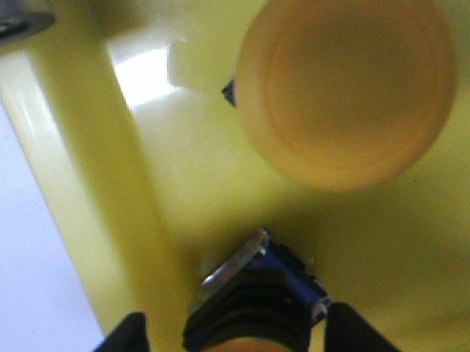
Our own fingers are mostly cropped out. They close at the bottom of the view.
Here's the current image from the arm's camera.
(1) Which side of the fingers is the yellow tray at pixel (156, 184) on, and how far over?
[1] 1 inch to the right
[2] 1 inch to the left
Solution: [2]
